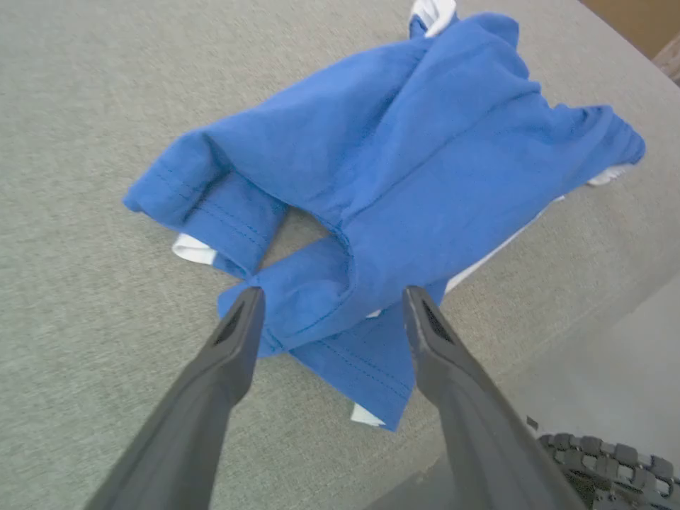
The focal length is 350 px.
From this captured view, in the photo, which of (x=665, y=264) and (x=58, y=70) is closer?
(x=58, y=70)

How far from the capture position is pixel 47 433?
0.446 feet

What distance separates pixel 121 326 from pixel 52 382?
0.034m

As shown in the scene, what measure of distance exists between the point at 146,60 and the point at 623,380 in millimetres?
851

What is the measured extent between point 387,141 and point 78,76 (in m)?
0.181

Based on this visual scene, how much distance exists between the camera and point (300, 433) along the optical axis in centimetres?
16.2

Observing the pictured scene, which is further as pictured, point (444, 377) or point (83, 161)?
point (83, 161)

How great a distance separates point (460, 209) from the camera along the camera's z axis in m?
0.183

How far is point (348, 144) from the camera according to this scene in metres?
0.177

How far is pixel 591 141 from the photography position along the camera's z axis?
21.6cm

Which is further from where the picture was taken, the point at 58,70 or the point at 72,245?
the point at 58,70

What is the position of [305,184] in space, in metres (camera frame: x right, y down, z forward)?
(-0.016, -0.032, 0.164)

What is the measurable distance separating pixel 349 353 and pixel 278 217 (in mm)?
77

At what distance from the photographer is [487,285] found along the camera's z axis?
0.707 feet

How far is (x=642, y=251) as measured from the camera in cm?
26.5

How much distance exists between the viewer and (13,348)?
5.58 inches

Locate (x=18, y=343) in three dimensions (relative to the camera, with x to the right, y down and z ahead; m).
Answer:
(-0.135, 0.037, 0.143)

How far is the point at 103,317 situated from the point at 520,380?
224 mm

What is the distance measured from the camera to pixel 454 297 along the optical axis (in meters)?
0.205

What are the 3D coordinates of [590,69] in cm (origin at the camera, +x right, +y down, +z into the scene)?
(25.3, -18.8, 34.3)

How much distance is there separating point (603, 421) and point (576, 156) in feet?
1.996

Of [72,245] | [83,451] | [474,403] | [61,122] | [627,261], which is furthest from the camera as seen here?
[627,261]

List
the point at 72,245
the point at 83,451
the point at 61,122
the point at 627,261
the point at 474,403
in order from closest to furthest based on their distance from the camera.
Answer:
1. the point at 474,403
2. the point at 83,451
3. the point at 72,245
4. the point at 61,122
5. the point at 627,261
